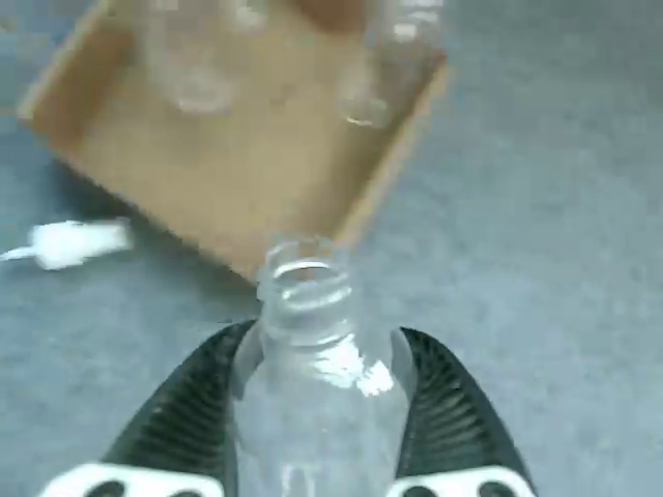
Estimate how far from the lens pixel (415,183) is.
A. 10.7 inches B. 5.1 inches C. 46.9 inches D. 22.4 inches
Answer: A
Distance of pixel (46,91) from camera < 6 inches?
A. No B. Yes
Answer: A
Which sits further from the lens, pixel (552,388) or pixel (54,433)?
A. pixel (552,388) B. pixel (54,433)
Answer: A
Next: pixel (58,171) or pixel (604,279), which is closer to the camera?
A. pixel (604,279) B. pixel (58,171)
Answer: B
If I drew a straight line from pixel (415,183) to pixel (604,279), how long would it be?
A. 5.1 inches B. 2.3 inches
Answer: A
